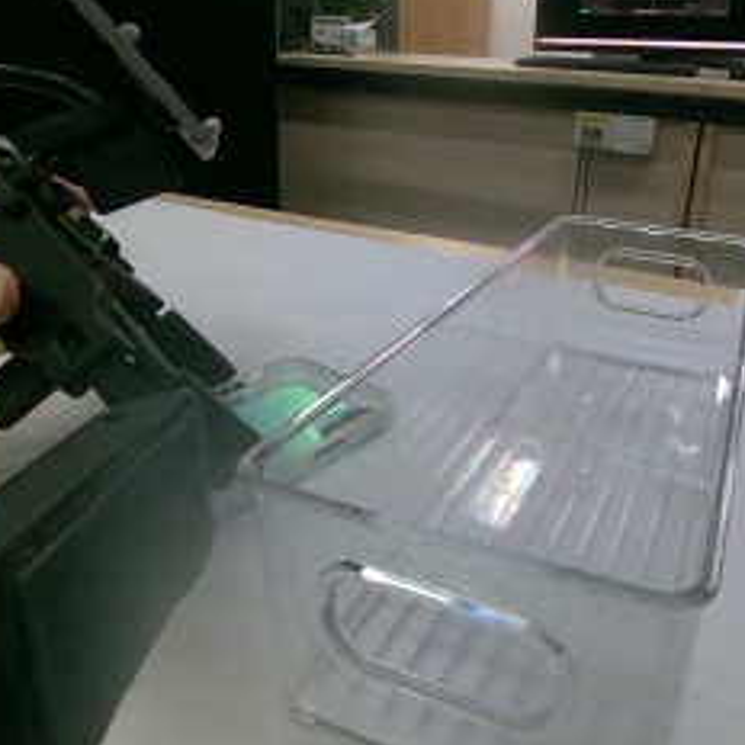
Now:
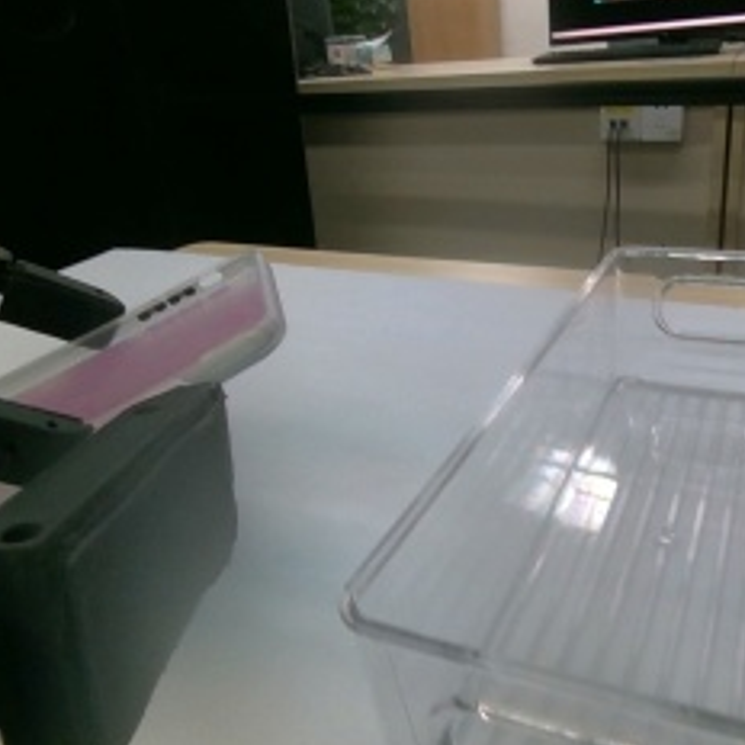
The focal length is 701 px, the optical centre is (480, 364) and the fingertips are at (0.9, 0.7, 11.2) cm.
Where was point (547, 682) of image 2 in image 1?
[438, 544]
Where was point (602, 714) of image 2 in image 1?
[488, 577]
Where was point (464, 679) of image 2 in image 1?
[356, 542]
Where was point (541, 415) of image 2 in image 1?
[473, 370]
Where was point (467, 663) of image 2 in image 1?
[361, 522]
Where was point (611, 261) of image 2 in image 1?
[556, 227]
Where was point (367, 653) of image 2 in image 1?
[260, 516]
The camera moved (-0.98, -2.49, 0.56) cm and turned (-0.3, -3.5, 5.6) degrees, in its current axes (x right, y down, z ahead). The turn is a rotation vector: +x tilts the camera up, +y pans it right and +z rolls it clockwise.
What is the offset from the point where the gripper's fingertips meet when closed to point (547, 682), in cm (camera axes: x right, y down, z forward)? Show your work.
In image 1: (438, 544)
Lens distortion: small
Corrected for the turn = (438, 544) rotated by (0.3, 3.5, -5.6) degrees = (498, 541)
Disparity in y = 541 − 682 = -141 px
Pixels from centre = 541 − 364 = 177 px
Depth = (focal length × move down − pixels from centre × move ahead) ÷ disparity = (701 × (-2.49) − 177 × 0.56) ÷ (-141) = (-1745.49 − 99.12) ÷ (-141) = -1844.61 ÷ (-141) = 13.1 cm
Right of the camera = (x − centre x) × depth ÷ focal length = (547 − 480) × 13.1 ÷ 701 = 1.3 cm
Down from the camera = (y − centre y) × depth ÷ focal length = (682 − 364) × 13.1 ÷ 701 = 5.9 cm
Offset = (right, down, depth) − fingertips = (1.3, 5.9, 13.1) − (0.9, 0.7, 11.2) = (0.4, 5.2, 1.9) cm
Between the fingers? no
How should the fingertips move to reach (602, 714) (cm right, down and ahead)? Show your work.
In image 1: (488, 577)
Lens distortion: small
Corrected for the turn = (488, 577) rotated by (0.3, 3.5, -5.6) degrees = (551, 570)
Disparity in y = 570 − 714 = -144 px
Pixels from centre = 570 − 364 = 206 px
Depth = (focal length × move down − pixels from centre × move ahead) ÷ disparity = (701 × (-2.49) − 206 × 0.56) ÷ (-144) = (-1745.49 − 115.36) ÷ (-144) = -1860.85 ÷ (-144) = 12.9 cm
Right of the camera = (x − centre x) × depth ÷ focal length = (602 − 480) × 12.9 ÷ 701 = 2.2 cm
Down from the camera = (y − centre y) × depth ÷ focal length = (714 − 364) × 12.9 ÷ 701 = 6.4 cm
Offset = (right, down, depth) − fingertips = (2.2, 6.4, 12.9) − (0.9, 0.7, 11.2) = (1.3, 5.7, 1.7) cm
Between the fingers? no
